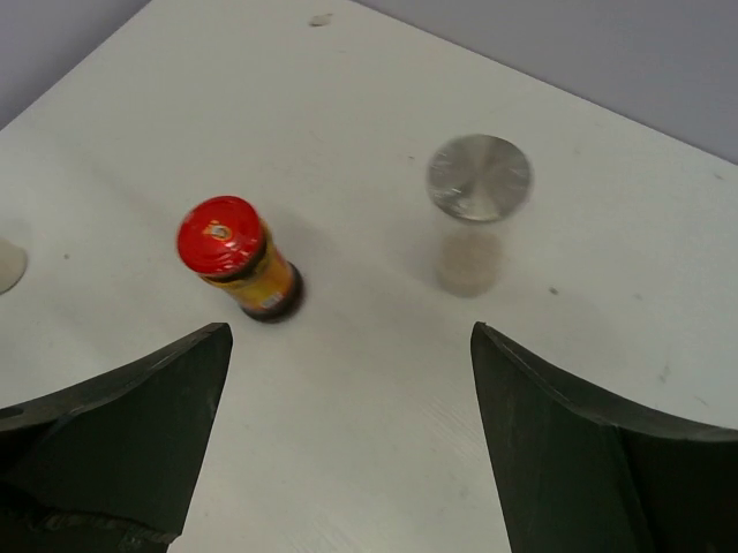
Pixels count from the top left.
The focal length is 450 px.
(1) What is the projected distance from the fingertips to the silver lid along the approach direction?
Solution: 14.3 cm.
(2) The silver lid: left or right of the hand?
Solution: Right.
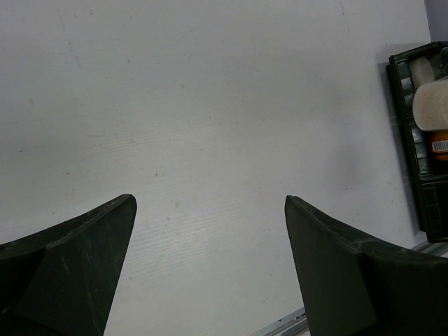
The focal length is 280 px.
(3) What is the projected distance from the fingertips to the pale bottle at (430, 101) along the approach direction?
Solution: 19.6 cm.
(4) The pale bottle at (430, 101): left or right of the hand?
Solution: Right.
